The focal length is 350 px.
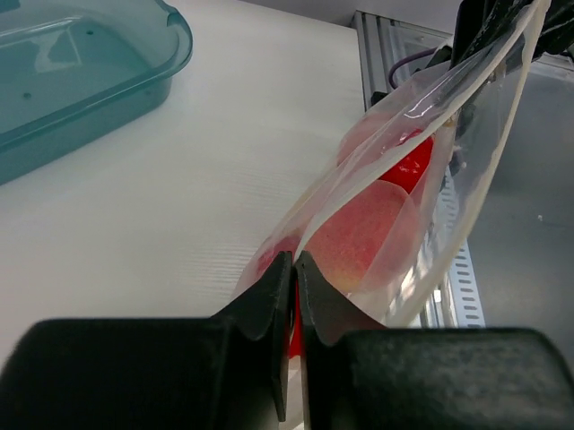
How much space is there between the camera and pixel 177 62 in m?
0.387

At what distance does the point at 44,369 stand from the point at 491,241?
545mm

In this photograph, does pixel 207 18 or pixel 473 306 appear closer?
pixel 473 306

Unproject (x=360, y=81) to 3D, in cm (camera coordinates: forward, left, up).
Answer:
(57.2, -11.4, 22.1)

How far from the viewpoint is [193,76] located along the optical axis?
1.605ft

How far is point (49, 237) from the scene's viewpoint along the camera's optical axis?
13.72 inches

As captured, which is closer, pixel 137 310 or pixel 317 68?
pixel 137 310

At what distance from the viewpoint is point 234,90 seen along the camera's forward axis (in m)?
0.496

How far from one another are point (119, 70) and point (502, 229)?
1.885 feet

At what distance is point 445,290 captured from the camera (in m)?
0.430

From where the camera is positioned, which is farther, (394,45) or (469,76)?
(394,45)

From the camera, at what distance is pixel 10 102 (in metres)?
0.403

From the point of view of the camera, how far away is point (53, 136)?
33.9cm

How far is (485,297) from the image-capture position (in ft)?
1.448

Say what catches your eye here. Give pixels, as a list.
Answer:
- fake food (368, 237)

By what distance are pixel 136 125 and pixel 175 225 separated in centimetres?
14.4

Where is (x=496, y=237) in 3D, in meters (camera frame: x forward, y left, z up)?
(0.489, -0.288, -0.031)

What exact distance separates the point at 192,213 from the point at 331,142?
0.721ft
